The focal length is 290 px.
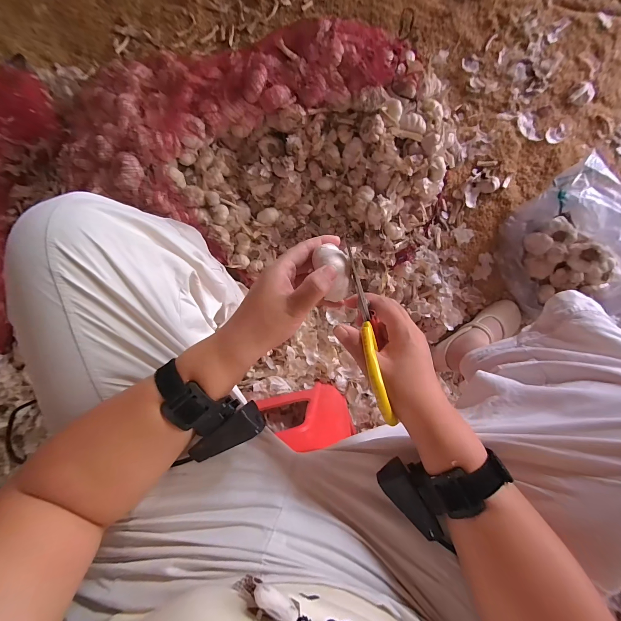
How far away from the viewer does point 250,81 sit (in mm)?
552

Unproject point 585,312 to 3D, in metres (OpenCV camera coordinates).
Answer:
(0.399, 0.003, 0.422)

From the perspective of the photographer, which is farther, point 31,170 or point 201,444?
point 31,170

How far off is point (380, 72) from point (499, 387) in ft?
2.129

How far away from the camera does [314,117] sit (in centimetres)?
61.3

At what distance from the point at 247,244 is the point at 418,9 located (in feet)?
2.473

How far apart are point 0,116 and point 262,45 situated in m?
0.607

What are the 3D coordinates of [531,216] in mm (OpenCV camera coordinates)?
(517, -221, 682)

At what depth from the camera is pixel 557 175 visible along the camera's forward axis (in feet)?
2.318

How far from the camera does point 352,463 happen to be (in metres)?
0.325

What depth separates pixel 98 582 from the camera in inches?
10.67

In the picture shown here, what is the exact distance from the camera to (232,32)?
75.8 cm

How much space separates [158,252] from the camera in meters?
0.354

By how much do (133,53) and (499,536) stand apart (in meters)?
1.158

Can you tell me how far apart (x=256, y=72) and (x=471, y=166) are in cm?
53.7

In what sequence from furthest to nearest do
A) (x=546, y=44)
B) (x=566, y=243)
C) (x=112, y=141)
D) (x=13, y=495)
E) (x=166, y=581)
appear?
(x=546, y=44)
(x=566, y=243)
(x=112, y=141)
(x=166, y=581)
(x=13, y=495)

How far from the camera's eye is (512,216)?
689mm

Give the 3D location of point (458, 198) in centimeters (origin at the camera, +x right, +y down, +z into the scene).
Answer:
(36.9, -28.1, 72.7)

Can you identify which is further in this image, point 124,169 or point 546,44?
point 546,44

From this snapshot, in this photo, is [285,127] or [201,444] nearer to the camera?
[201,444]

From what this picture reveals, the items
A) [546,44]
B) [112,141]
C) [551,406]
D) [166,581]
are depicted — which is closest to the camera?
[166,581]

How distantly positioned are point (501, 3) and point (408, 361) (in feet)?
3.329

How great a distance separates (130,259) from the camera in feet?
1.049
